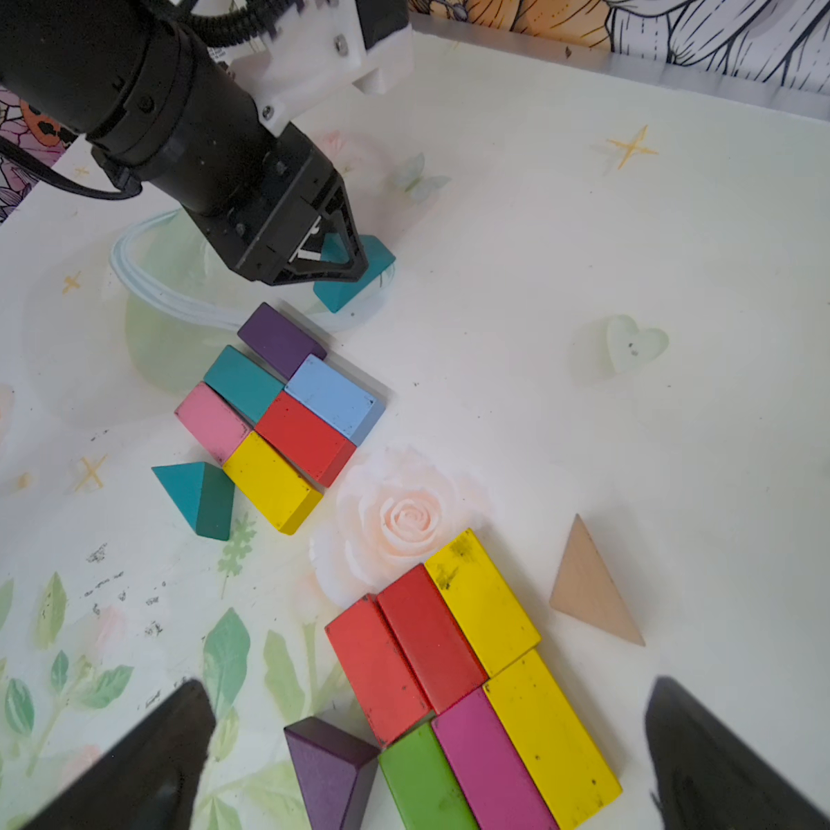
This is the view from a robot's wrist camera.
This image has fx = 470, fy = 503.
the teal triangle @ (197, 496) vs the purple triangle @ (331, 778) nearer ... the purple triangle
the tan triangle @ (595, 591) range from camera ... 0.204 m
